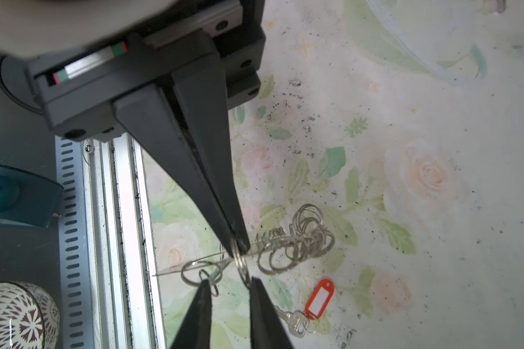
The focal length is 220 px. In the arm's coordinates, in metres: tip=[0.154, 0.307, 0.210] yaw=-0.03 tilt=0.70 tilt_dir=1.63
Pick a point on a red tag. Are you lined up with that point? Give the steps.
Red tag: at (318, 297)
Where the gripper would land if lowered straight down: (238, 243)
Gap right in the picture: about 0.098 m
Gap up in the picture: about -0.058 m
Picture right, in the arm's axes = (cos(yaw), sin(yaw)) = (cos(-0.03), sin(-0.03)) = (1.000, -0.030)
Picture up, in the arm's axes = (-sin(yaw), cos(yaw)) = (0.030, 1.000)
Move = gap right * picture right + gap up * picture up = 0.098 * (1.000, -0.030) + (-0.058) * (0.030, 1.000) = (0.096, -0.061) m
Target = tip + move = (0.154, 0.307) + (0.096, -0.061) = (0.250, 0.246) m
Length of the move = sqrt(0.096^2 + (-0.061)^2) = 0.114 m
Lined up (within 0.02 m)? 0.114 >= 0.02, so no
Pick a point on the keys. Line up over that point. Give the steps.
Keys: at (294, 321)
Where the gripper would land if lowered straight down: (238, 243)
Gap right in the picture: about 0.068 m
Gap up in the picture: about -0.084 m
Picture right, in the arm's axes = (cos(yaw), sin(yaw)) = (cos(-0.03), sin(-0.03)) = (1.000, -0.030)
Picture up, in the arm's axes = (-sin(yaw), cos(yaw)) = (0.030, 1.000)
Move = gap right * picture right + gap up * picture up = 0.068 * (1.000, -0.030) + (-0.084) * (0.030, 1.000) = (0.065, -0.086) m
Target = tip + move = (0.154, 0.307) + (0.065, -0.086) = (0.219, 0.221) m
Length of the move = sqrt(0.065^2 + (-0.086)^2) = 0.108 m
Already lined up (within 0.02 m)? 0.108 >= 0.02, so no
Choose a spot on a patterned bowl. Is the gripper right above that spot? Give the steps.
Patterned bowl: at (0, 318)
Where the gripper would land if lowered straight down: (238, 243)
Gap right in the picture: about -0.283 m
Gap up in the picture: about -0.078 m
Picture right, in the arm's axes = (cos(yaw), sin(yaw)) = (cos(-0.03), sin(-0.03)) = (1.000, -0.030)
Picture up, in the arm's axes = (-sin(yaw), cos(yaw)) = (0.030, 1.000)
Move = gap right * picture right + gap up * picture up = -0.283 * (1.000, -0.030) + (-0.078) * (0.030, 1.000) = (-0.285, -0.070) m
Target = tip + move = (0.154, 0.307) + (-0.285, -0.070) = (-0.131, 0.237) m
Length of the move = sqrt((-0.285)^2 + (-0.070)^2) = 0.293 m
Lined up (within 0.02 m)? 0.293 >= 0.02, so no
